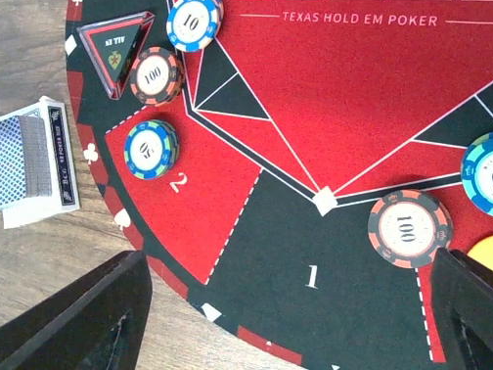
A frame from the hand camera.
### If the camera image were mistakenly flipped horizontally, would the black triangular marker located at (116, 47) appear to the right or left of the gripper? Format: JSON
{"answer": "right"}

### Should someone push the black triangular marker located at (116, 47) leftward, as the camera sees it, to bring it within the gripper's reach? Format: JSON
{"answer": "no"}

